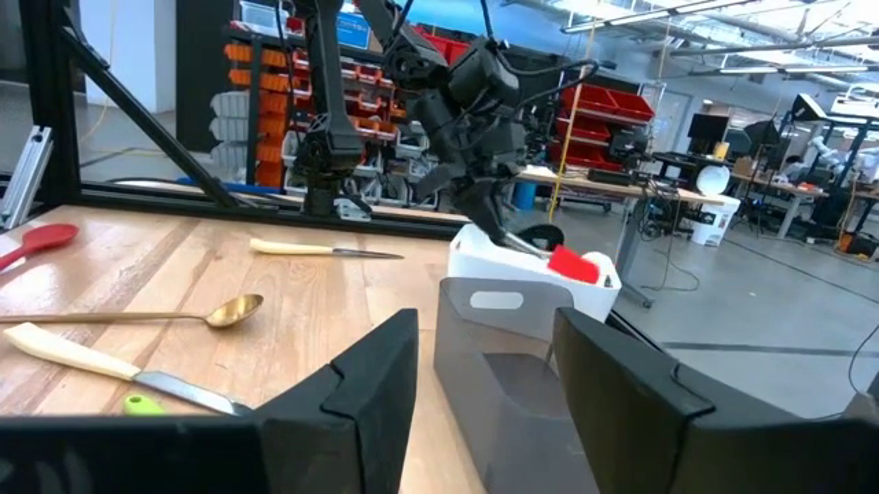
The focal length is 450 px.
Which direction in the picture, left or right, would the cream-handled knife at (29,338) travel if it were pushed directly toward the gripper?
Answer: right
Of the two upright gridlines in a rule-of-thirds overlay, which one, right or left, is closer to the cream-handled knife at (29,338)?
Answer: left
